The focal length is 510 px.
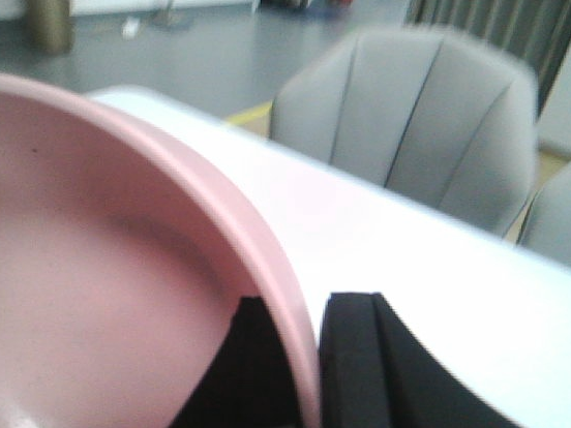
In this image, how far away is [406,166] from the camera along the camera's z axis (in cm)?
98.8

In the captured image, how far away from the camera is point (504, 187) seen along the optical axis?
2.638 feet

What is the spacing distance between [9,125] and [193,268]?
5.7 cm

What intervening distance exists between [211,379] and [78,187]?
76 mm

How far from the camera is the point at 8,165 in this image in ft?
0.436

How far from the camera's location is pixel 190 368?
0.147m

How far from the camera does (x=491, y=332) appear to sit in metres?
0.515

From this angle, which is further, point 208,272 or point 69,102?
point 208,272

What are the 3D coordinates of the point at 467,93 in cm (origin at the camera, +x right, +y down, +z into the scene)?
(32.2, -21.4, 89.2)

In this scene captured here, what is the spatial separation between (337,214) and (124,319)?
519mm

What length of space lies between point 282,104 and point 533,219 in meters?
0.474

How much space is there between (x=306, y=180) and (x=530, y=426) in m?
0.403

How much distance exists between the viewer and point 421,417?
0.072 metres

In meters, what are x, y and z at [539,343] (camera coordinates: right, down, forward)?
(0.254, 0.130, 0.512)

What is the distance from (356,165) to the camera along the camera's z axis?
3.346 ft

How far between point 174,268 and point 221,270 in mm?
15

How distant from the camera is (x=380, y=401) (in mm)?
82

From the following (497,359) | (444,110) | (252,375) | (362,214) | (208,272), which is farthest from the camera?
(444,110)

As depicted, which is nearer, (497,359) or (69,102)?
(69,102)

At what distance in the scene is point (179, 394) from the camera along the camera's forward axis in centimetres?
14.8

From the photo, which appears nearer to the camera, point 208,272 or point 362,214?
point 208,272

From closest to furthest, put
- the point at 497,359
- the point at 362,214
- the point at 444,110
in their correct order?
the point at 497,359
the point at 362,214
the point at 444,110

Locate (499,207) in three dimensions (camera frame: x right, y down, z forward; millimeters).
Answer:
(343, -11, 813)
